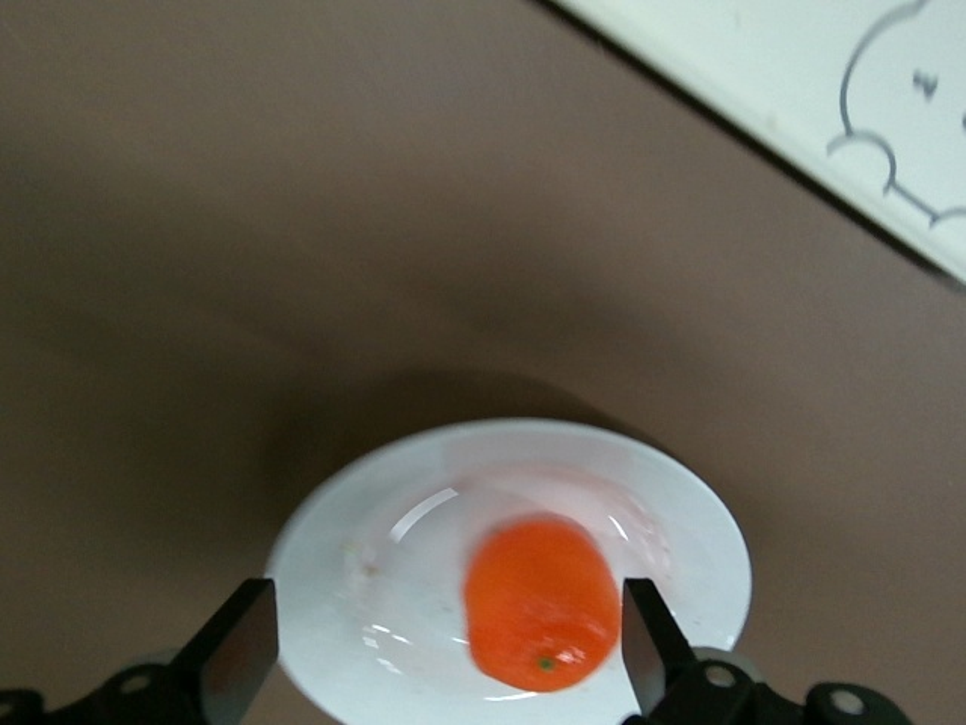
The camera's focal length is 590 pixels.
the plate at 379,574 left/right of gripper	Left.
gripper approach offset of the plate at 379,574	11.1 centimetres.
